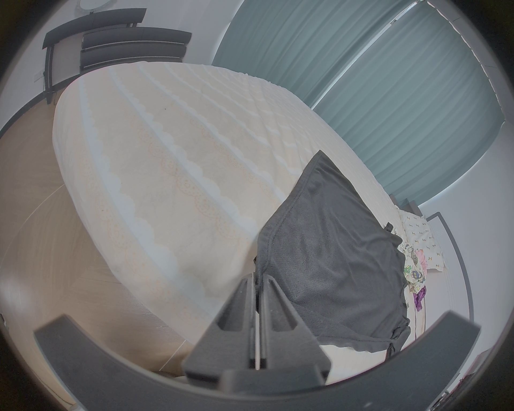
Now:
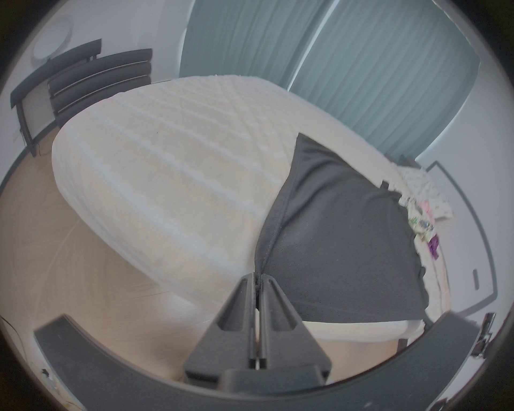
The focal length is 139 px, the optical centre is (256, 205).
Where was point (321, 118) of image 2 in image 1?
[338, 144]
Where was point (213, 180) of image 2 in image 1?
[211, 181]
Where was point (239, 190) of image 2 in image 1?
[240, 202]
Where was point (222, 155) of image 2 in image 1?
[231, 154]
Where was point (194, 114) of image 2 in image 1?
[213, 102]
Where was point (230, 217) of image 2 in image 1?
[220, 235]
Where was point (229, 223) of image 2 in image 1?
[218, 244]
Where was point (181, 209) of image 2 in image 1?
[160, 209]
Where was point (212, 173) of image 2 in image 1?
[213, 172]
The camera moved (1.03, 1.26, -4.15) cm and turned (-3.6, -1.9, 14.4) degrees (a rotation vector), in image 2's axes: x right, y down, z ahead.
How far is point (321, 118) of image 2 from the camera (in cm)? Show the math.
Same point in image 1: (338, 144)
Lens distortion: too large to triangulate
Depth by eye ≈ 72.3 cm
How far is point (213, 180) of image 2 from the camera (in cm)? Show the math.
Same point in image 1: (211, 181)
Lens distortion: small
Corrected for the turn = (211, 181) rotated by (3.6, 1.9, -14.4) degrees = (210, 184)
Parallax in y = 184 - 180 = 4 px, too small to triangulate
Depth by eye ≈ 18.9 cm
